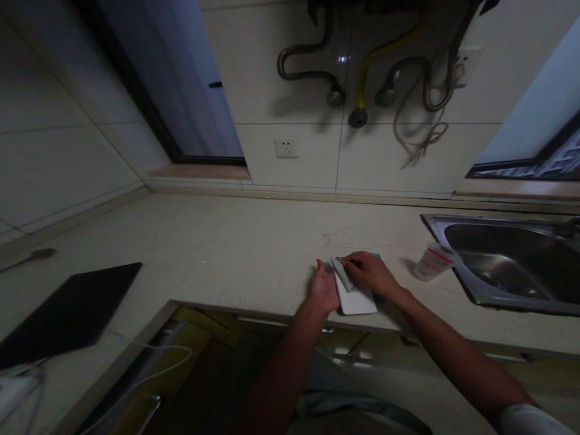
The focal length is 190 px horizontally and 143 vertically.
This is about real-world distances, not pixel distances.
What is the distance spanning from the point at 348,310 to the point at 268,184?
0.674m

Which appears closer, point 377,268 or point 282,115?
point 377,268

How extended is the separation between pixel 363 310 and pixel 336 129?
672 mm

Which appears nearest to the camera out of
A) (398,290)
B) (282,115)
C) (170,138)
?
(398,290)

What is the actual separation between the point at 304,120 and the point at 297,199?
0.393 m

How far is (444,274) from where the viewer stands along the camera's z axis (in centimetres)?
43.4

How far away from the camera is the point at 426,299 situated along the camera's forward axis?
0.386 metres

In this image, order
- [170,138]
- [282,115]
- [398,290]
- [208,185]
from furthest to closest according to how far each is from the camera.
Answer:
[170,138] > [208,185] > [282,115] > [398,290]

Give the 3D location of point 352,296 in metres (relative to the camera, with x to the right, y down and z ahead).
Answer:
(0.131, 0.219, 0.379)

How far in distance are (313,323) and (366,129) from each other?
701mm

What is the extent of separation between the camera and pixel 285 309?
1.335 ft

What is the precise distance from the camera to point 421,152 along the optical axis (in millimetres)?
564

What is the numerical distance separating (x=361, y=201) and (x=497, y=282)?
62.6 cm

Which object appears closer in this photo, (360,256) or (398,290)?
(398,290)

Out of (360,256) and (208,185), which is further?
(208,185)

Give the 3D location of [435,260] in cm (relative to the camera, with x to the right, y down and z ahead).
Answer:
(31.4, 12.3, 37.0)

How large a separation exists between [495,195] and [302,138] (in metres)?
0.734

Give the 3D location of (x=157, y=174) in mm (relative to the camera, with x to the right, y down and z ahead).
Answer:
(-613, -266, 963)

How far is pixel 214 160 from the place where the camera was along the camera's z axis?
36.15 inches

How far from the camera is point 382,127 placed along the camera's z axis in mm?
558

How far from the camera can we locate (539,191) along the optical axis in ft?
2.121

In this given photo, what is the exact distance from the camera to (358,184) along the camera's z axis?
725mm

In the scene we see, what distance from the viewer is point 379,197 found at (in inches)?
29.59
